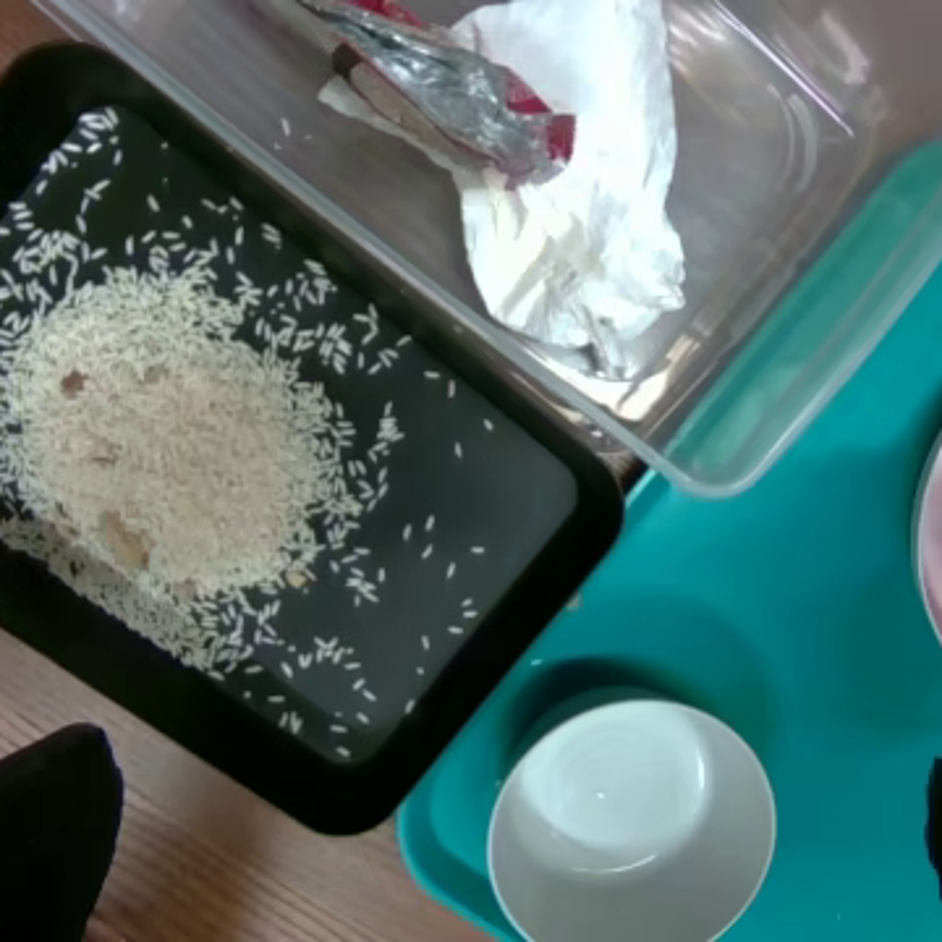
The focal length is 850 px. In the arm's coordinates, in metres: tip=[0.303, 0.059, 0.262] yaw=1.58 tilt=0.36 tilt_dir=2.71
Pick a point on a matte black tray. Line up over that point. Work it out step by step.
Matte black tray: at (488, 485)
Where the gripper would land: (424, 471)
Error right in the picture ≈ 0.026 m
Error up in the picture ≈ -0.005 m
Picture right, in the arm's axes = (cos(yaw), sin(yaw)) = (cos(1.58), sin(1.58)) = (-0.009, 1.000)
Picture up, in the arm's axes = (-sin(yaw), cos(yaw)) = (-1.000, -0.009)
Move = error right × picture right + error up × picture up = 0.026 × (-0.009, 1.000) + (-0.005) × (-1.000, -0.009) = (0.005, 0.026) m
New position = tip + move = (0.303, 0.059) + (0.005, 0.026) = (0.308, 0.085) m
Length of the move = √(0.005² + 0.026²) = 0.026 m
Lined up already (within 0.02 m)? 0.026 ≥ 0.02, so no
